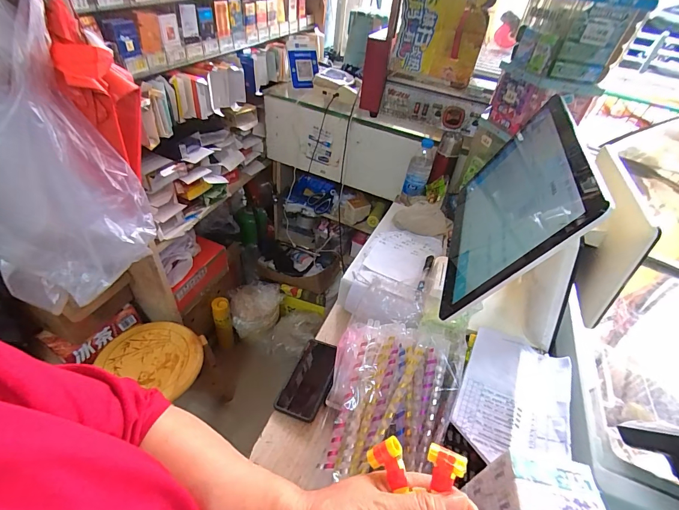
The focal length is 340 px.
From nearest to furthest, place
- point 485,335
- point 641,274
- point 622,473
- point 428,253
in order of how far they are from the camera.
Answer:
point 622,473, point 485,335, point 428,253, point 641,274

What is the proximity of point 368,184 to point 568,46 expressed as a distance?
2.175ft

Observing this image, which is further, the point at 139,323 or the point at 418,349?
the point at 139,323

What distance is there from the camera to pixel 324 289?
145.1 cm

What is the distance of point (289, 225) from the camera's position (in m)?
1.582

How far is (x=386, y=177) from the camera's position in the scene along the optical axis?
113.0 centimetres

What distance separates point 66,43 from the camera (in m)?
0.543

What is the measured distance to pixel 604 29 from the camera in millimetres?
579

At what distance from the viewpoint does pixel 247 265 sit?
1.486 meters

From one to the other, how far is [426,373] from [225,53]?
100.1 centimetres

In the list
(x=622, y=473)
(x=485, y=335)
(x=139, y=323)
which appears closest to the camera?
(x=622, y=473)

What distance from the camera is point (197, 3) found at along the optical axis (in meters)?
0.861

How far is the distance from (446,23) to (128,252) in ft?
3.028

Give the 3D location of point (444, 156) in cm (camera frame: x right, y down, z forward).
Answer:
(29.3, -27.4, 95.3)

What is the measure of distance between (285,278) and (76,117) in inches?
36.85

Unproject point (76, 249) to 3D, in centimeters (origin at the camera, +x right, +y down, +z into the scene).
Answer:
(-51.9, -1.1, 67.8)

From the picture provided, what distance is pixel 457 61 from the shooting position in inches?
34.77

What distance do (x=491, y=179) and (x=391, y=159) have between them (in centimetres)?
46.7

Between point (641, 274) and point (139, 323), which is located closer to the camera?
point (139, 323)

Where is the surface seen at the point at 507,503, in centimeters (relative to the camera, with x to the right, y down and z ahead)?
(14.9, 22.0, 30.5)

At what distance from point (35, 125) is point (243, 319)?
0.966 metres

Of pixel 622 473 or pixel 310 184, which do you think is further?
pixel 310 184

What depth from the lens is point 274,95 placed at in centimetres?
116.2
